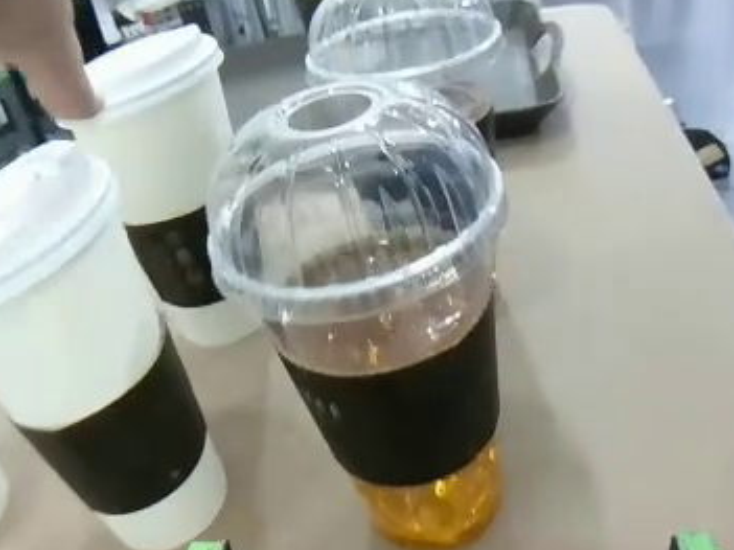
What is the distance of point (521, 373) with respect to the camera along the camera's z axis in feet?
1.18

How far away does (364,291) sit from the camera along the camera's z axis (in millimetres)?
192

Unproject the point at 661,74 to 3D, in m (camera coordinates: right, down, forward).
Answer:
(1.090, -0.778, 2.652)

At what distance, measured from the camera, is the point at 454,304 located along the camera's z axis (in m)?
0.21

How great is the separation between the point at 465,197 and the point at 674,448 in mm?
173

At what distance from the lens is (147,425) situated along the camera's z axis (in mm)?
284

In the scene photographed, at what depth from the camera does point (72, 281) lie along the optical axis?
240 mm

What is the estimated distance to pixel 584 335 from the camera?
37.2 cm

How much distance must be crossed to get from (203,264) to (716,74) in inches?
107.08

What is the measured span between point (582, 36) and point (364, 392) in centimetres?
60.3

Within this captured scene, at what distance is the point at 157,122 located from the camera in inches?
13.61

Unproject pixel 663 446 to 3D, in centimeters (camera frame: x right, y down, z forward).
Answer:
(12.8, 7.3, 30.4)

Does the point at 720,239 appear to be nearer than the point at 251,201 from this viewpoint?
No

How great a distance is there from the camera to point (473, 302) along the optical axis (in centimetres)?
22.1

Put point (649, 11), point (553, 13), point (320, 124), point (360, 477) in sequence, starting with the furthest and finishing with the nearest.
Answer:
point (649, 11) > point (553, 13) > point (360, 477) > point (320, 124)

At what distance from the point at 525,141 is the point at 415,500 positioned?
35.9cm

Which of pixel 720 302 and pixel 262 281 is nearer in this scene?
pixel 262 281

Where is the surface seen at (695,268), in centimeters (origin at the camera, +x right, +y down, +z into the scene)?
(18.1, -0.6, 39.4)

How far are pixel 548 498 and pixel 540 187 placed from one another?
0.835ft

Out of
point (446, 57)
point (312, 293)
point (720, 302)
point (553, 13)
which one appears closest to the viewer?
point (312, 293)

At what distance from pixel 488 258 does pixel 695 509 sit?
0.491ft

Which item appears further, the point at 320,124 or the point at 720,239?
the point at 720,239

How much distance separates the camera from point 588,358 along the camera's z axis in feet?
1.18
